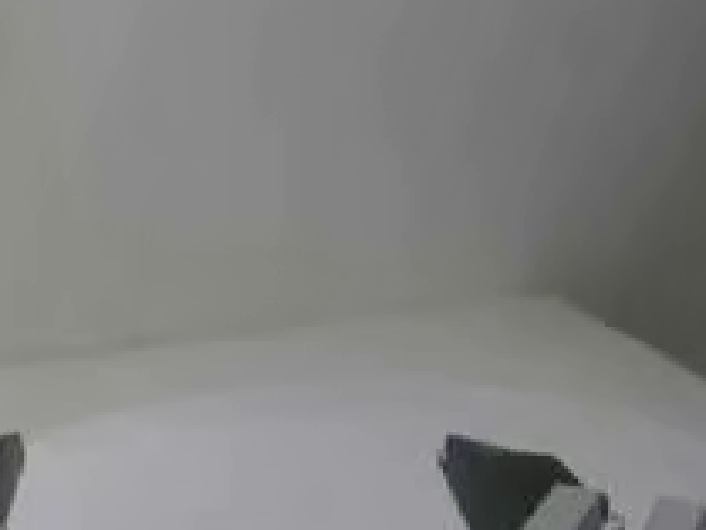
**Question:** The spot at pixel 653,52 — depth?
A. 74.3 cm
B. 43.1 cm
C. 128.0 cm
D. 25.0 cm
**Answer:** A

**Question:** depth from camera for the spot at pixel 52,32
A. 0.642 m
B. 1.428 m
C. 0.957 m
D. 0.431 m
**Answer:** A

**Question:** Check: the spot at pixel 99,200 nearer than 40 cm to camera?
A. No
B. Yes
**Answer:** A

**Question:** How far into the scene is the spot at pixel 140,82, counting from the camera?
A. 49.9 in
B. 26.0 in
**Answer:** B

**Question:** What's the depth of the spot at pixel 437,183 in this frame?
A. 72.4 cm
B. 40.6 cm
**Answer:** A

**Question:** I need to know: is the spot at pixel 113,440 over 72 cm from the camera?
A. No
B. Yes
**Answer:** A

